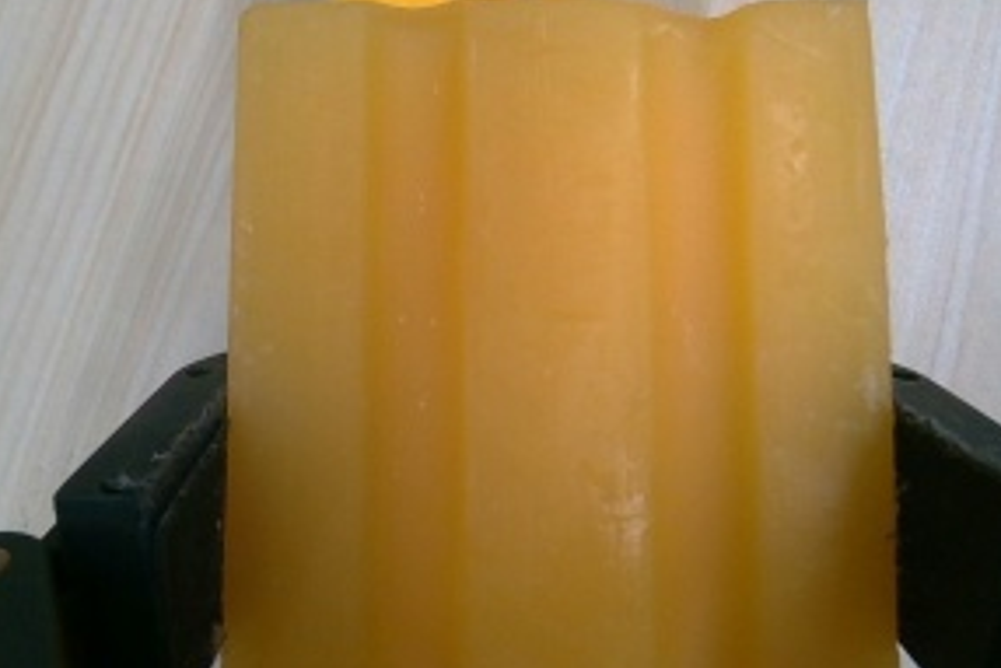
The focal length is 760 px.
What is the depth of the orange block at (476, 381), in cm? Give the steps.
Actual size ≈ 6.7 cm
Edge pixels: (232, 381), (890, 381)
Size in pixels = 890 - 232 = 658 px
Distance from the camera = focal length * actual size / size in pixels = 760 * 6.7 / 658 = 7.7 cm
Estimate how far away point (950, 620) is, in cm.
7.3
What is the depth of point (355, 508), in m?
0.076
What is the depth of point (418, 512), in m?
0.076
